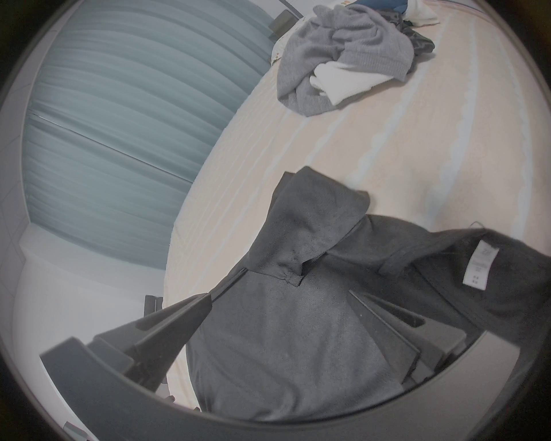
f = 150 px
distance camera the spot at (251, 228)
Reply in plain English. The spot at (251, 228) is at a depth of 24.1 cm.
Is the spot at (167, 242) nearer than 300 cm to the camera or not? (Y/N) Y.
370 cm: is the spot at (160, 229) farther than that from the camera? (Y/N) N.
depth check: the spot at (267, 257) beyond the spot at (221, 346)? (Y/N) N.
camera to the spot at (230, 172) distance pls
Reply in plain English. The photo places the spot at (230, 172) at a depth of 43.0 cm.
